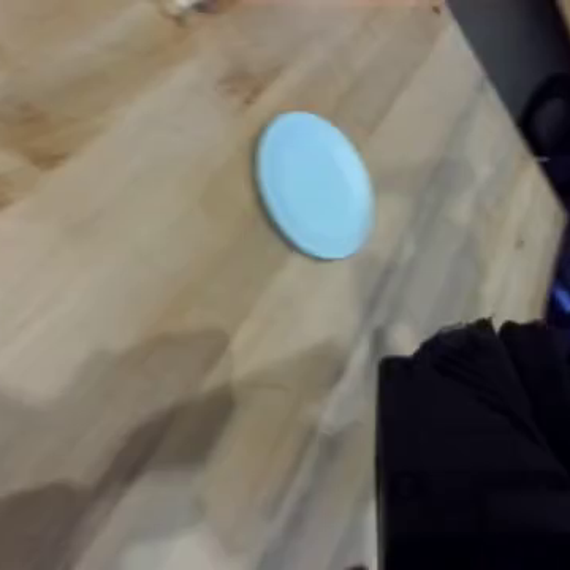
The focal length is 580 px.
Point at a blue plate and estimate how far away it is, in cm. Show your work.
Pixel: (314, 181)
Opposite edges: (279, 116), (349, 256)
Size in pixels = sqrt((349 - 279)^2 + (256 - 116)^2) = 157 px
Real size: about 11.5 cm
Distance = focal length * real size / size in pixels = 580 * 11.5 / 157 = 42.5 cm
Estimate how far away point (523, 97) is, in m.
1.702
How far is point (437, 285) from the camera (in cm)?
53.8
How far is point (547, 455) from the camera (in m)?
0.133
